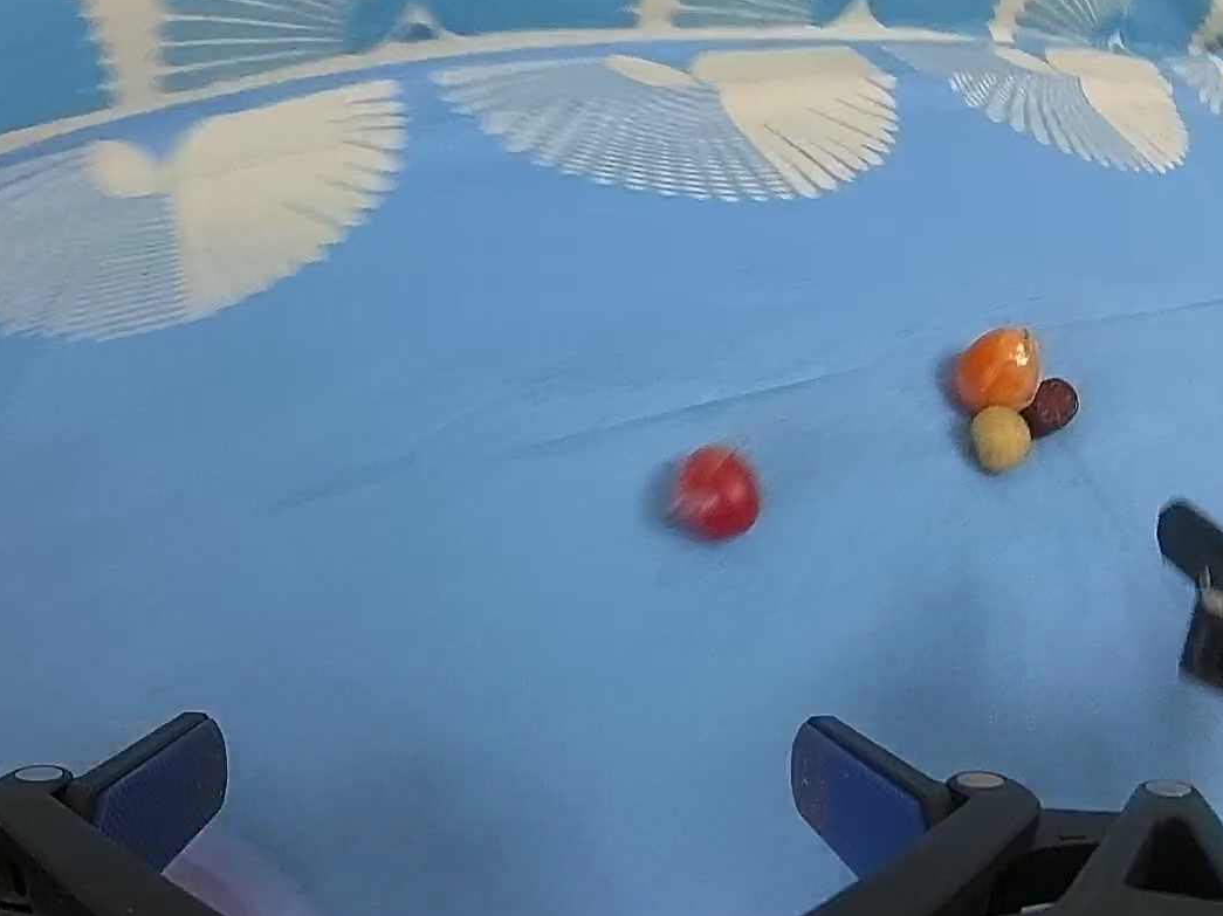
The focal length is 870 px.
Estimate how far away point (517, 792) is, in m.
0.25
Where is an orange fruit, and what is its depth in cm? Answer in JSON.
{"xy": [997, 372], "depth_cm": 30.9}
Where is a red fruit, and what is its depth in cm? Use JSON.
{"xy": [718, 498], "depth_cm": 28.7}
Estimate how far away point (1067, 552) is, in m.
0.29
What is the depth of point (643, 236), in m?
0.38
